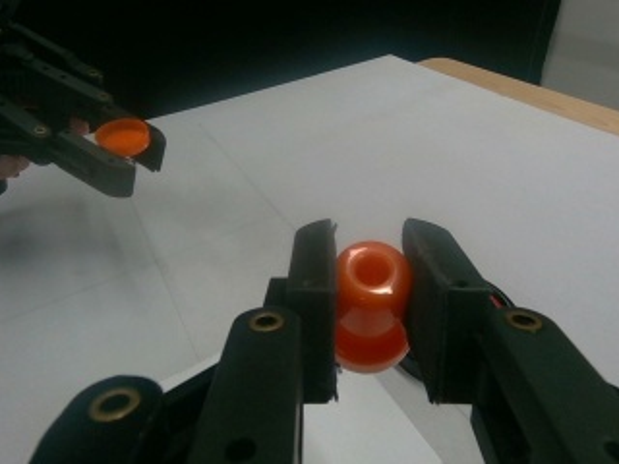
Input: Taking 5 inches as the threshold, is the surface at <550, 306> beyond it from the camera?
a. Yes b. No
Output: a
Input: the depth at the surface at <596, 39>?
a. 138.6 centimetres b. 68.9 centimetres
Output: a
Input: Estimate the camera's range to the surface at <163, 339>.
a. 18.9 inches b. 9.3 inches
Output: b
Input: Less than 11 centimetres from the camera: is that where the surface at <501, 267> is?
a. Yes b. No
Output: b
